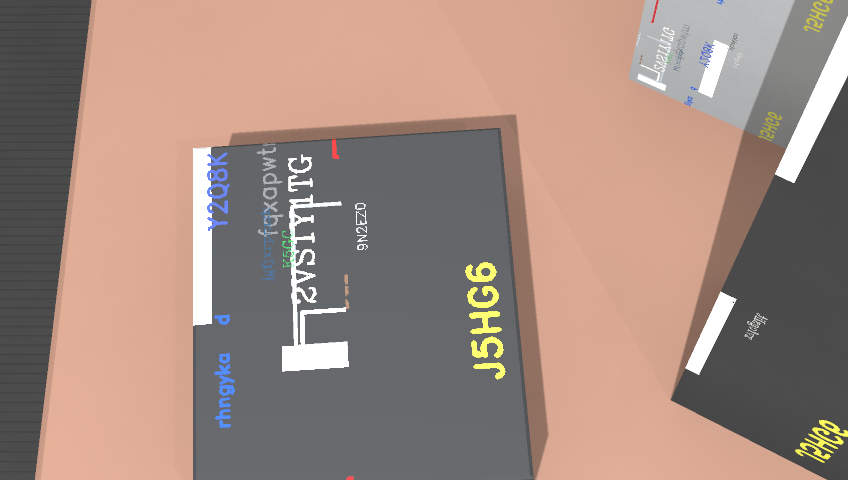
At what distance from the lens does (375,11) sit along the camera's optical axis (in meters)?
0.38

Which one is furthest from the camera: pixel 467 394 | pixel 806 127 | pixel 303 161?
pixel 303 161

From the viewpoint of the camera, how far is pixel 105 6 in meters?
0.39

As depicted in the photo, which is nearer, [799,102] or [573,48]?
[799,102]

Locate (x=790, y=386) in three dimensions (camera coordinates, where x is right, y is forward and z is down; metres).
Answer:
(0.076, 0.295, 0.030)

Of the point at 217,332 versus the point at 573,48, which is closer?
the point at 217,332

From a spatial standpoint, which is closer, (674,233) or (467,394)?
(467,394)

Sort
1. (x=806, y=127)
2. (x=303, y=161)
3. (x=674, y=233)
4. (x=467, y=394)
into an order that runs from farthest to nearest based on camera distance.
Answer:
(x=674, y=233), (x=303, y=161), (x=467, y=394), (x=806, y=127)

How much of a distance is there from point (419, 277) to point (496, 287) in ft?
0.06

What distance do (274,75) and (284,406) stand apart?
0.10 metres

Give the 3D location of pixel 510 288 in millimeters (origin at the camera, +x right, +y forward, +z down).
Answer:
(19, 320, 11)

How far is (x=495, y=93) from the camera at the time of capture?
373 mm

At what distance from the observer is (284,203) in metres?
0.33

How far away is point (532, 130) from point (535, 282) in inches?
1.66

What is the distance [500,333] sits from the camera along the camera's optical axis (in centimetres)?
31.5

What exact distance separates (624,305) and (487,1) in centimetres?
9.3

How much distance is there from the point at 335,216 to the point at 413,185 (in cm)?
1.9

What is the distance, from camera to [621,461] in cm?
33.3

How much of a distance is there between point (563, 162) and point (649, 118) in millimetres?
26

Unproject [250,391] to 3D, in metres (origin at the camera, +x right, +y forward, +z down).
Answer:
(-0.038, 0.311, 0.033)

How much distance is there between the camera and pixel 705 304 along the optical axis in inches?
13.72

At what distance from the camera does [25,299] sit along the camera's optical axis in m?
1.23

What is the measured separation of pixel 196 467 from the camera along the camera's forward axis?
12.00 inches
